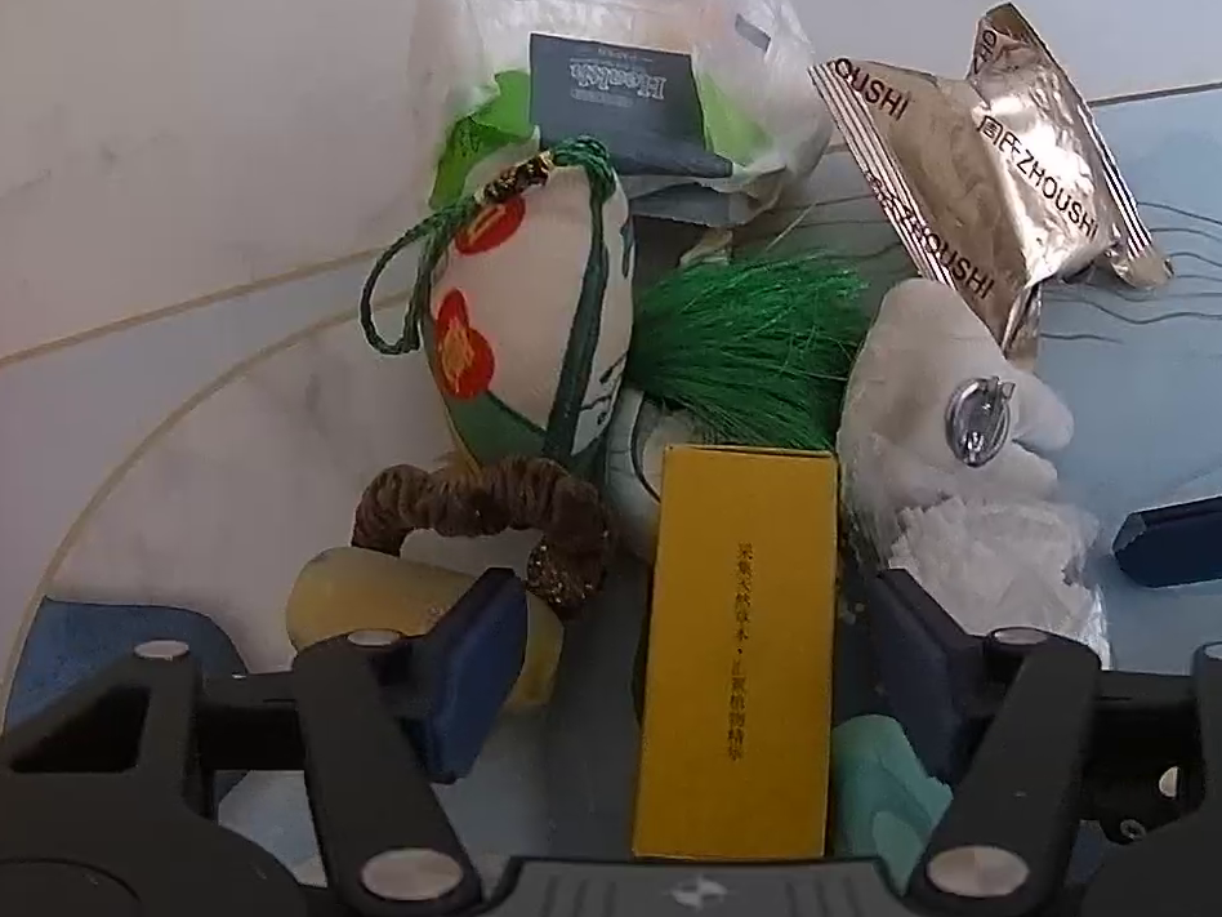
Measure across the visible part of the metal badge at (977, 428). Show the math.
Actual size ≈ 2.0 cm
Endpoints: (977, 378), (977, 468)
Size in the image = 468 - 378 = 90 px
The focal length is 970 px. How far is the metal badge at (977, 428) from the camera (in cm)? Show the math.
Depth = focal length · actual size / size in the image = 970 · 2.0 / 90 = 21.6 cm
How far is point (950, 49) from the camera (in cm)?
35.2
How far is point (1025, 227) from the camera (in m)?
0.236
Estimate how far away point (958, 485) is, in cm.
20.2
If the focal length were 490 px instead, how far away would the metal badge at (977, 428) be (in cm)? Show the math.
Depth = focal length · actual size / size in the image = 490 · 2.0 / 90 = 10.9 cm
